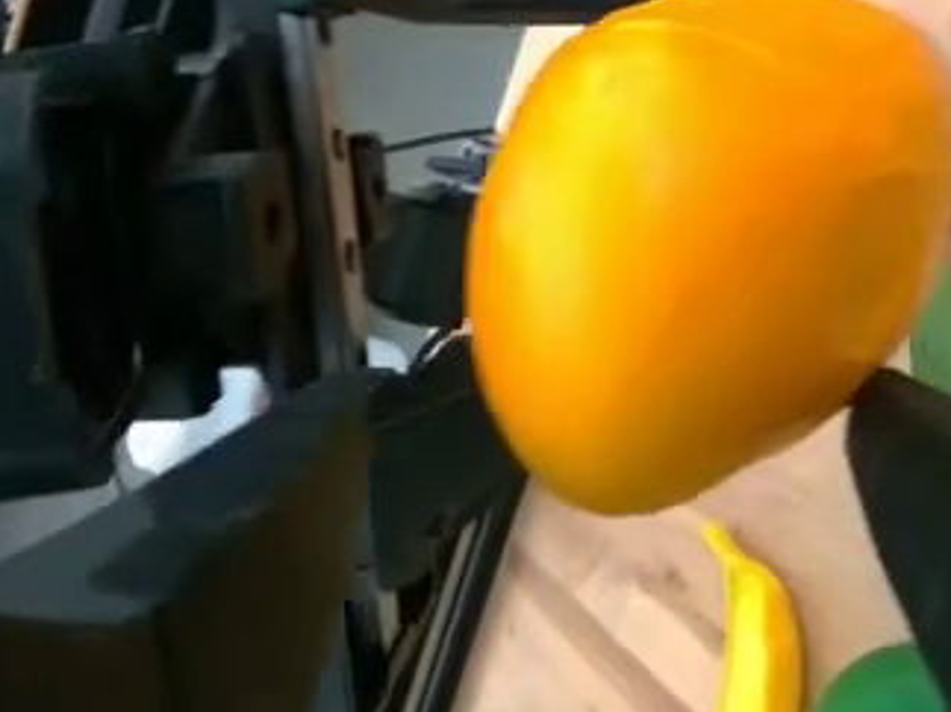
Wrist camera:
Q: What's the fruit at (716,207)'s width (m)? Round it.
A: 0.06m
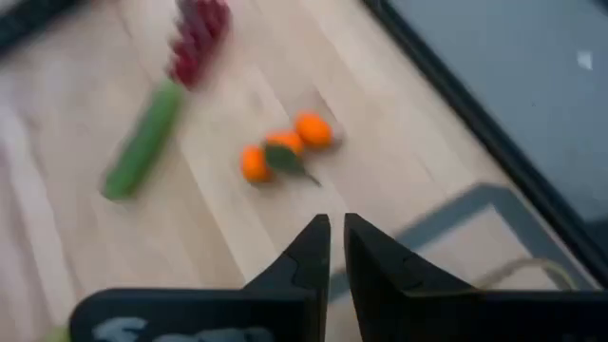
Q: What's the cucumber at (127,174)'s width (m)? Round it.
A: 0.04m
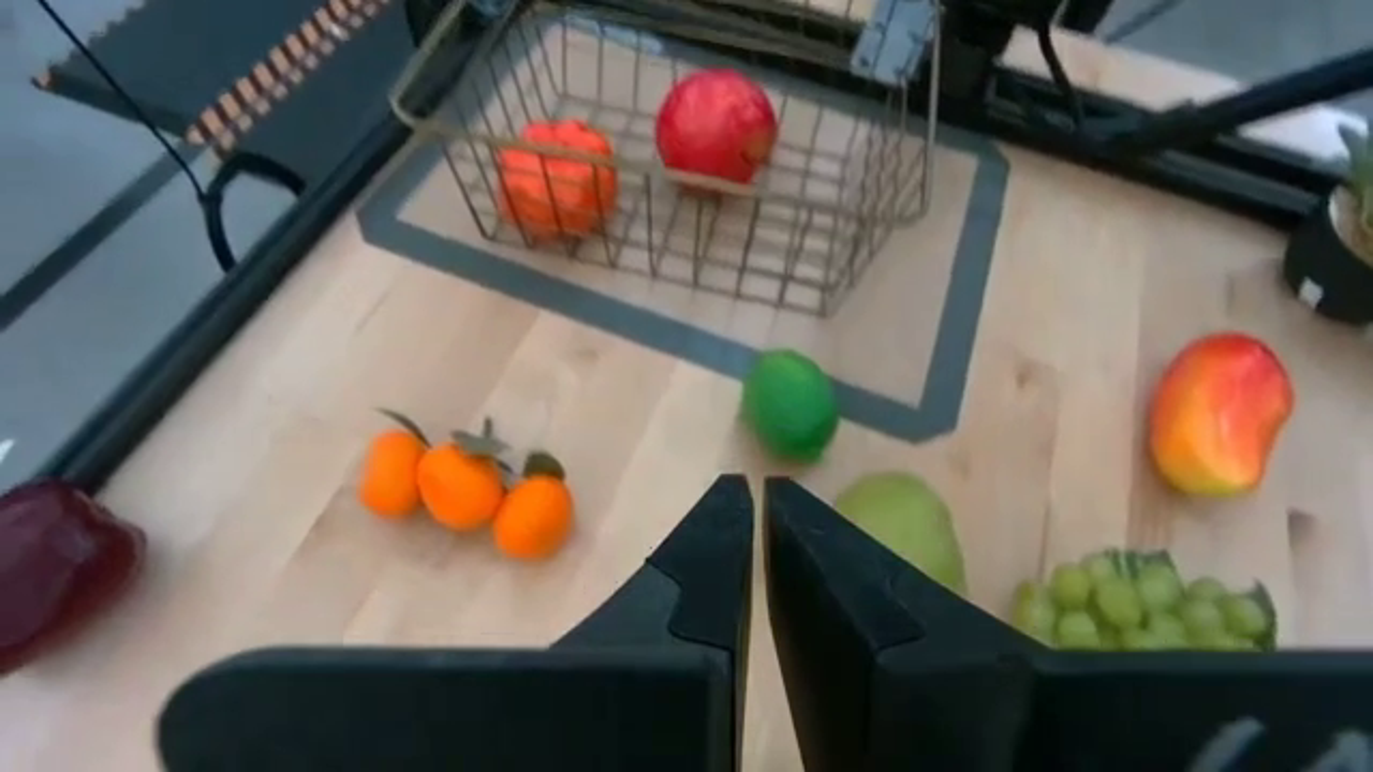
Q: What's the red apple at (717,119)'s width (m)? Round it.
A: 0.08m
